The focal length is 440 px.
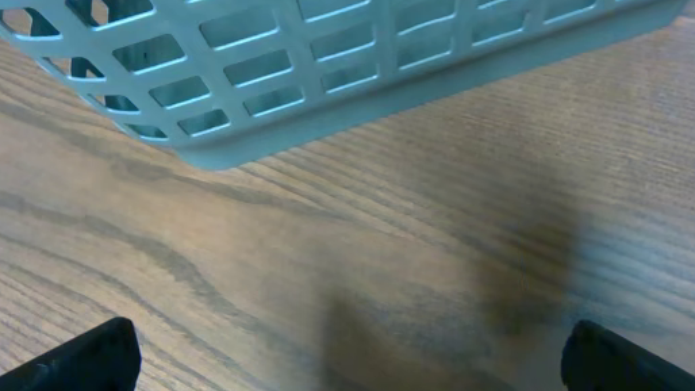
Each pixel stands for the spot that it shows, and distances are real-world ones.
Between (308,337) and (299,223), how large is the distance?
0.056 m

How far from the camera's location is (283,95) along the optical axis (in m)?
0.197

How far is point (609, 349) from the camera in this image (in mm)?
79

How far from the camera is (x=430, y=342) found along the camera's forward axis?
7.31 inches

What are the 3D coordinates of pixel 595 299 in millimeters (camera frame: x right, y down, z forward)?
(104, 44, 183)

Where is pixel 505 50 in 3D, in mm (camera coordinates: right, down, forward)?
(79, -72, 217)

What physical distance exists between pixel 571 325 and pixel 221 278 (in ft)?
0.520

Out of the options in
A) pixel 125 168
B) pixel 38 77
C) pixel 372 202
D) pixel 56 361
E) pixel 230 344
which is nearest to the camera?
pixel 56 361

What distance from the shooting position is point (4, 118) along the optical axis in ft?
0.978

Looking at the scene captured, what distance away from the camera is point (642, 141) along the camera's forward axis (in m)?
0.214

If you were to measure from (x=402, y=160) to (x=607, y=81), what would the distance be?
120 mm

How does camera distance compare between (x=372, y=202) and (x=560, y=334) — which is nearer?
(x=560, y=334)

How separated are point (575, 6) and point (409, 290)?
149 millimetres

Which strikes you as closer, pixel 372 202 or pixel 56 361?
pixel 56 361

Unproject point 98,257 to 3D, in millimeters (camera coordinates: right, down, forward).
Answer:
(-133, 33, 233)

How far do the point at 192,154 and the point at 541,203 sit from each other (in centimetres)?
17.7

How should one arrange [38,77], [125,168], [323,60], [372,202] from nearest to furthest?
[323,60], [372,202], [125,168], [38,77]

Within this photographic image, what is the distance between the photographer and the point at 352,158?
23.7 cm

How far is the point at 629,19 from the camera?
22.4 centimetres

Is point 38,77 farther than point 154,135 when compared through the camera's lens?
Yes

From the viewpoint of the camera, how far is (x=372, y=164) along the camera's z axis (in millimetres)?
233

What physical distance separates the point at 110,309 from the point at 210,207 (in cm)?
6.9

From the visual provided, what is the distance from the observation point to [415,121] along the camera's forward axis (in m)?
0.242
